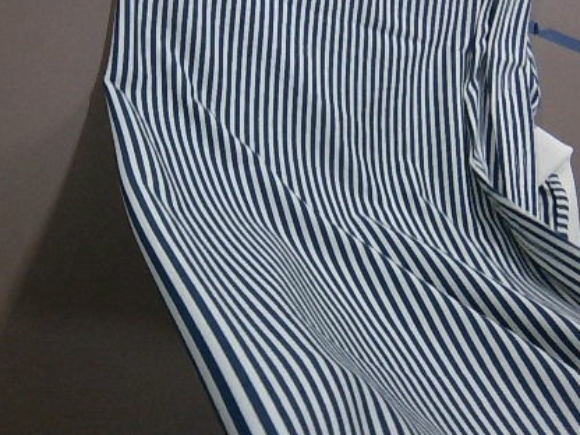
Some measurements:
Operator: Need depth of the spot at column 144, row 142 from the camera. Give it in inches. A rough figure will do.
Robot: About 14 in.
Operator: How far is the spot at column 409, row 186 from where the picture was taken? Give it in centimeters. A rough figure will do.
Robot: About 43 cm.
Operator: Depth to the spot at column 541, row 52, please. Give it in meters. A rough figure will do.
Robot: About 0.48 m.
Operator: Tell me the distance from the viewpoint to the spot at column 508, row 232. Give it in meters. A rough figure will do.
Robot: About 0.44 m.
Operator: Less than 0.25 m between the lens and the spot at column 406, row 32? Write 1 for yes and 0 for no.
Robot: 0
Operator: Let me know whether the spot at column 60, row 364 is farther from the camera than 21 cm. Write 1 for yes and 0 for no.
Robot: 1
